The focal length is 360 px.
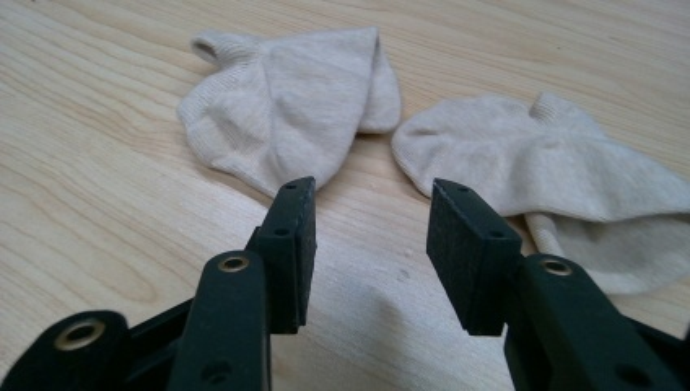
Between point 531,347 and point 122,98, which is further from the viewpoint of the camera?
point 122,98

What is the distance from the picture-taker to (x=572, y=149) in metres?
0.148

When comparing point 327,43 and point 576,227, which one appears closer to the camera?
point 576,227

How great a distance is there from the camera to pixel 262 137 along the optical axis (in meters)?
0.150

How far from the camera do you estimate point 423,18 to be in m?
0.245

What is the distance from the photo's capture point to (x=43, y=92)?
0.167 metres

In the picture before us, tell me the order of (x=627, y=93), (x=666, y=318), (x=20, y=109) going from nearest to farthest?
(x=666, y=318) < (x=20, y=109) < (x=627, y=93)

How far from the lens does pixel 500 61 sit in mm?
224

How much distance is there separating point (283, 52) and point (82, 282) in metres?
0.120

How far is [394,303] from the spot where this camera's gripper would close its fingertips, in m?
0.035

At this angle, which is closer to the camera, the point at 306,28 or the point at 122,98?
the point at 122,98

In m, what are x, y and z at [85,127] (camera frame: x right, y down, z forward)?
(-0.116, -0.030, 0.157)

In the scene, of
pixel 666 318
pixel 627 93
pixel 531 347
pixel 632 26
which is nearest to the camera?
pixel 531 347

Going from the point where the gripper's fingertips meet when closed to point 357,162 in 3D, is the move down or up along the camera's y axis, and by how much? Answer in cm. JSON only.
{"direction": "up", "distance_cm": 2.2}

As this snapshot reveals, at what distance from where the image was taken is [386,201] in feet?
0.493

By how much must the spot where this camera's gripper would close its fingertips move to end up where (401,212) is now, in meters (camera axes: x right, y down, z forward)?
(0.015, 0.001, 0.035)

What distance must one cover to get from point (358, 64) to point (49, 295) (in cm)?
14.8

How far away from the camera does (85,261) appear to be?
123mm

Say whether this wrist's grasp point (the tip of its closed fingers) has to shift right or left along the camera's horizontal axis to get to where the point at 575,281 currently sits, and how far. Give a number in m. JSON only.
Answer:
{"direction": "right", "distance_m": 0.033}

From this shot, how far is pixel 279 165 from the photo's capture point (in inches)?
5.57

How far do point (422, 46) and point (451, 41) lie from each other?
2.3cm

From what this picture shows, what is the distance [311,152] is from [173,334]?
89 mm

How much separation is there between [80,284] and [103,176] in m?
0.046

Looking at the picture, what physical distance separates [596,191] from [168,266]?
161 mm

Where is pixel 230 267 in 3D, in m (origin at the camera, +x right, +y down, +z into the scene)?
(-0.022, 0.014, 0.069)

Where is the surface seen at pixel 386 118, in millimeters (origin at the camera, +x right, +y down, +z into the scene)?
(20, -36, 167)

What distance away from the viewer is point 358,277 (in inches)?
5.08
